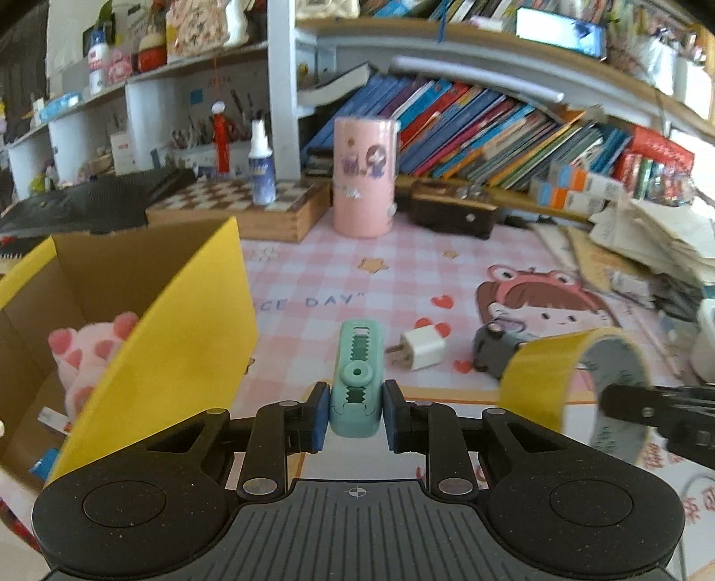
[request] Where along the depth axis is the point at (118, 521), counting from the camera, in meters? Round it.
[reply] Somewhere near 0.04 meters.
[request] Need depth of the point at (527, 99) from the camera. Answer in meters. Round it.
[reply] Roughly 0.45 meters from the viewpoint.
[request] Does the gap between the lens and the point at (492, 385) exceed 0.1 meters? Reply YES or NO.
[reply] YES
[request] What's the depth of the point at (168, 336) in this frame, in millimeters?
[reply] Roughly 150 millimeters.
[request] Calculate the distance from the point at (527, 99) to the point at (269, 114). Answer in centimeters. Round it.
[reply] Straight line: 56 centimeters.
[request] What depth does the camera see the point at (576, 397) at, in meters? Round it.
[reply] About 0.24 meters.
